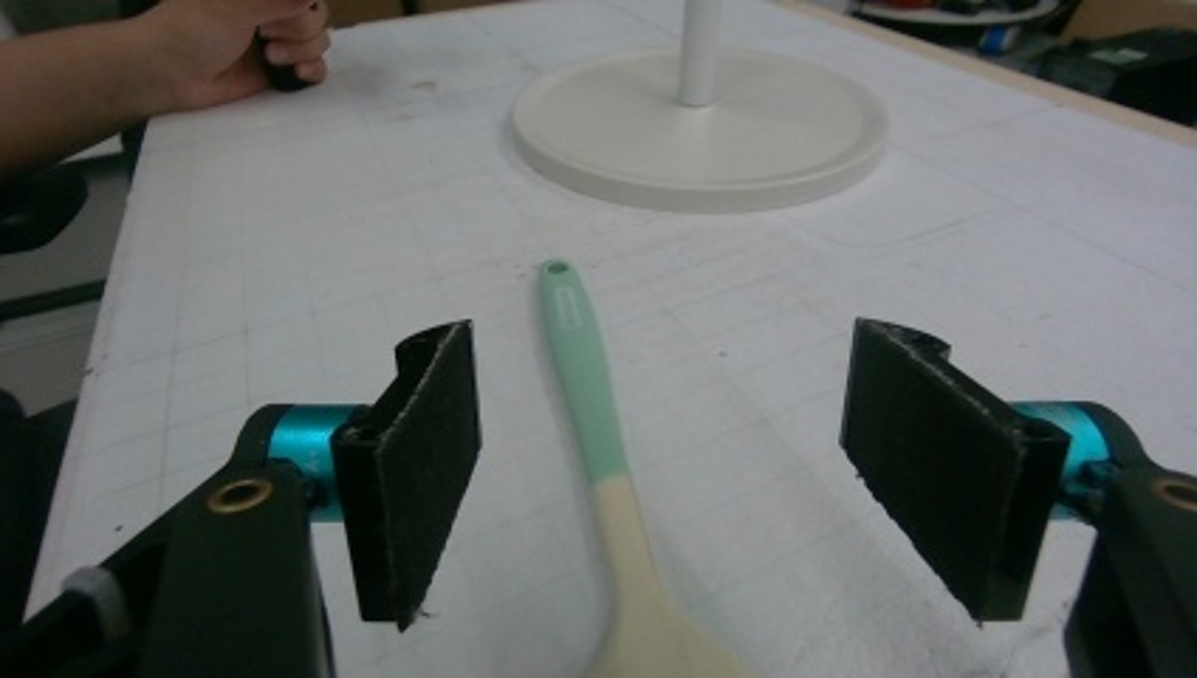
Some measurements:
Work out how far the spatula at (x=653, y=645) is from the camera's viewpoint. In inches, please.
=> ~5.3 inches
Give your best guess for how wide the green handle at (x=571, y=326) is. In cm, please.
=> ~1.6 centimeters
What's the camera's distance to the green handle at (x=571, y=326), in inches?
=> ~8.7 inches
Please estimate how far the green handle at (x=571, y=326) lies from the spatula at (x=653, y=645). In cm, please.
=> ~11.4 centimeters
